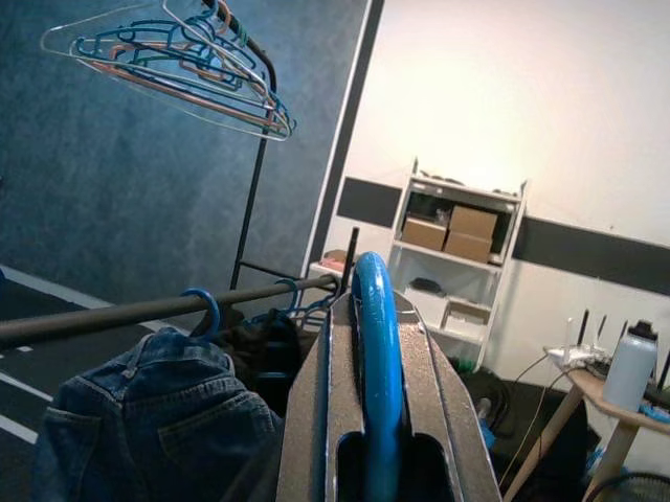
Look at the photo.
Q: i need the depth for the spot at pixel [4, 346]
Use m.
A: Roughly 0.252 meters from the viewpoint.
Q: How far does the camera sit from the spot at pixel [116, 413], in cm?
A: It's roughly 37.1 centimeters from the lens.
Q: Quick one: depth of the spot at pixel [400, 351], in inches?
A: 3.0 inches or so.
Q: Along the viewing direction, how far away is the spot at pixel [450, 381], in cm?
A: Around 7.5 centimeters.
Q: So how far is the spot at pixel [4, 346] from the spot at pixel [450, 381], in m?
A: It's about 0.283 meters.
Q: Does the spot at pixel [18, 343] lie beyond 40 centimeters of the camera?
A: no
